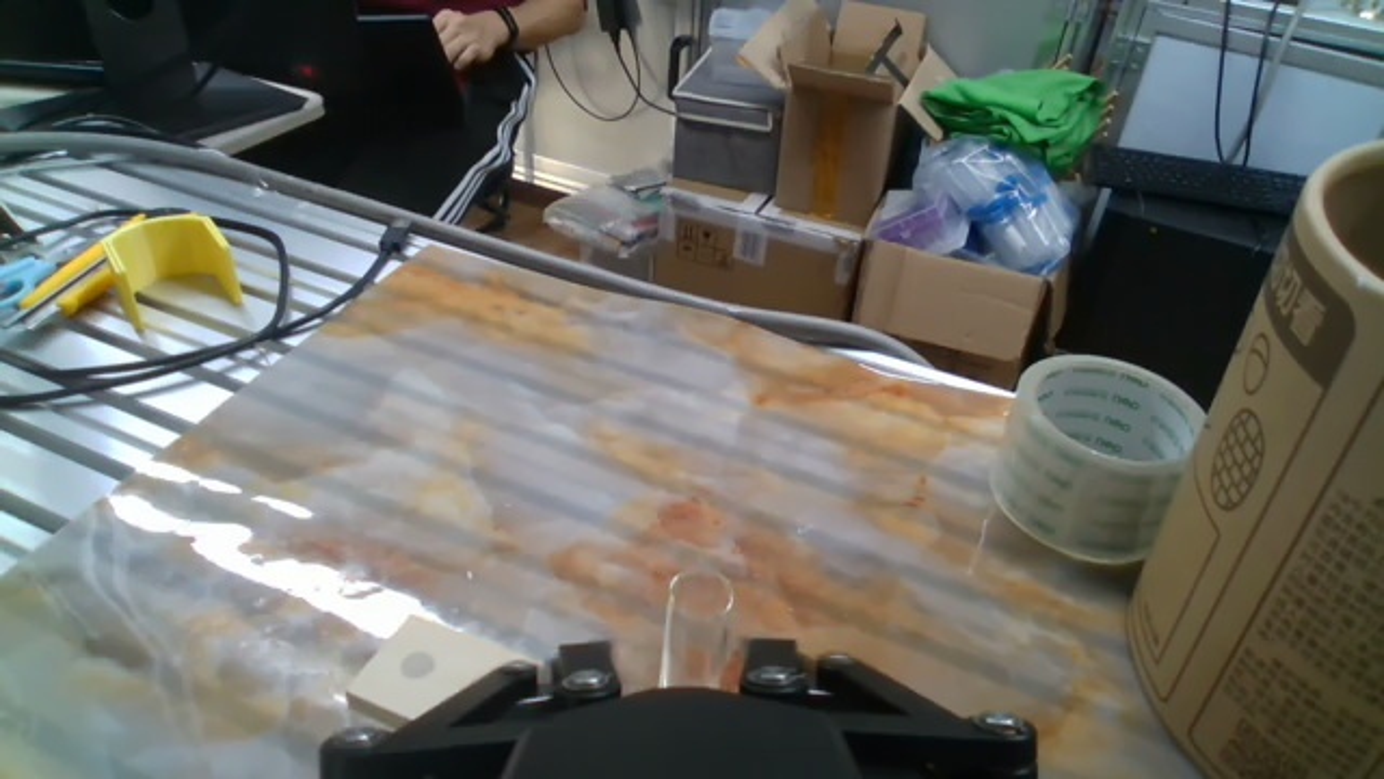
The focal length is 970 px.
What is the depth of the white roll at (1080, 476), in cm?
53.2
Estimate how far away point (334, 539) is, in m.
0.463
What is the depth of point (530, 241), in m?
2.332
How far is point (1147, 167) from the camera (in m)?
1.693
